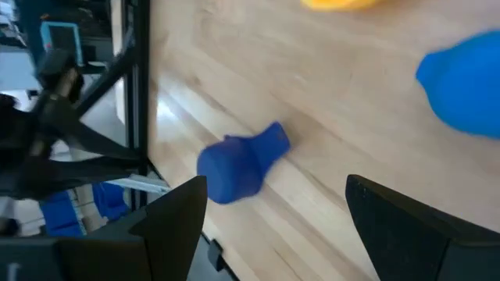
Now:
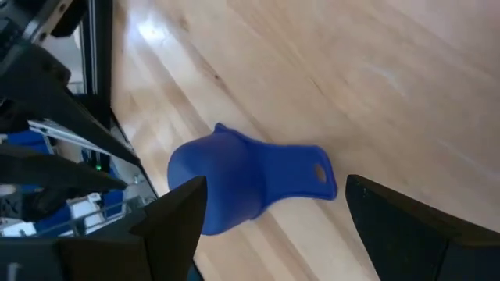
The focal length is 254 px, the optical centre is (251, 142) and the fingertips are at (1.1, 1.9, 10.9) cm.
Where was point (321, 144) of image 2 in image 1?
[279, 123]
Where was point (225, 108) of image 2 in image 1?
[230, 125]
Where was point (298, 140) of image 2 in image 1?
[267, 125]
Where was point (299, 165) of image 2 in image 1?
[272, 140]
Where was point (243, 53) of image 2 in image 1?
[235, 89]
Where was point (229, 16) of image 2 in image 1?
[224, 71]
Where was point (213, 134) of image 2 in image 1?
[223, 142]
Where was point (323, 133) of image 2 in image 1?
[279, 117]
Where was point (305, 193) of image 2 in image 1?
[277, 154]
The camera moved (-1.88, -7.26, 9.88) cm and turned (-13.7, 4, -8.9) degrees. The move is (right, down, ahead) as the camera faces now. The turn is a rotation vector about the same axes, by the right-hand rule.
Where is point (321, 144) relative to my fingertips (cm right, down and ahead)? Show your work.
Match in image 1: (279, 123)
Lens distortion: small
Corrected for the turn = (279, 123) rotated by (13.7, -4, 8.9) degrees = (270, 64)
Shift in y = 64 - 144 = -80 px
Pixels from centre = 64 - 142 = -78 px
Depth = (focal length · move down - pixels from centre · move ahead) / shift = (254 · (-7.26) - (-78) · 9.88) / (-80) = (-1844.04 - (-770.64)) / (-80) = -1073.4 / (-80) = 13.4 cm
Right of the camera = (x - centre x) · depth / focal length = (321 - 251) · 13.4 / 254 = 3.7 cm
Down from the camera = (y - centre y) · depth / focal length = (144 - 142) · 13.4 / 254 = 0.1 cm
From the fingertips = (right, down, depth) - fingertips = (3.7, 0.1, 13.4) - (1.1, 1.9, 10.9) = (2.6, -1.8, 2.5) cm
Between the fingers? no
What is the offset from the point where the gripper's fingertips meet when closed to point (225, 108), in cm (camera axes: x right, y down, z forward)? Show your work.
Match in image 1: (230, 125)
Lens distortion: small
Corrected for the turn = (230, 125) rotated by (13.7, -4, 8.9) degrees = (219, 57)
Shift in y = 57 - 108 = -51 px
Pixels from centre = 57 - 142 = -85 px
Depth = (focal length · move down - pixels from centre · move ahead) / shift = (254 · (-7.26) - (-85) · 9.88) / (-51) = (-1844.04 - (-839.8)) / (-51) = -1004.24 / (-51) = 19.7 cm
Right of the camera = (x - centre x) · depth / focal length = (225 - 251) · 19.7 / 254 = -2.0 cm
Down from the camera = (y - centre y) · depth / focal length = (108 - 142) · 19.7 / 254 = -2.6 cm
From the fingertips = (right, down, depth) - fingertips = (-2.0, -2.6, 19.7) - (1.1, 1.9, 10.9) = (-3.1, -4.5, 8.8) cm
Between the fingers? no
